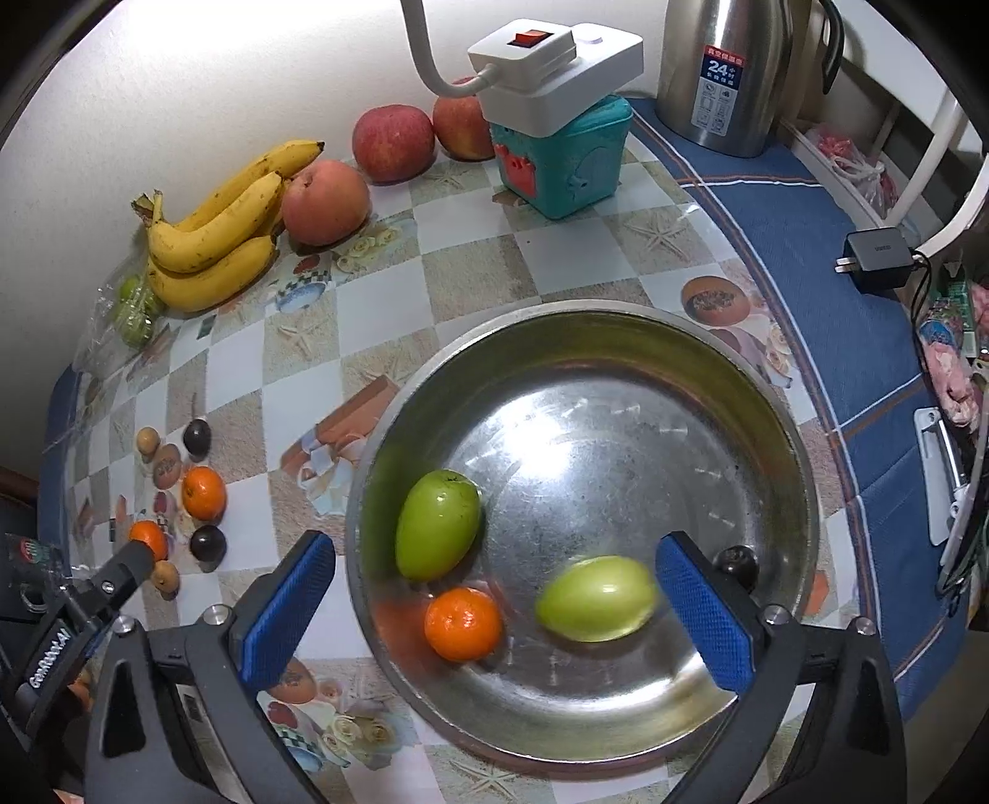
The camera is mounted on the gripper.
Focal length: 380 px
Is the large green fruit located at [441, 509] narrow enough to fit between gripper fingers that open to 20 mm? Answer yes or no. No
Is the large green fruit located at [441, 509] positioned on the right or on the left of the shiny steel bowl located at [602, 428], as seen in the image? Left
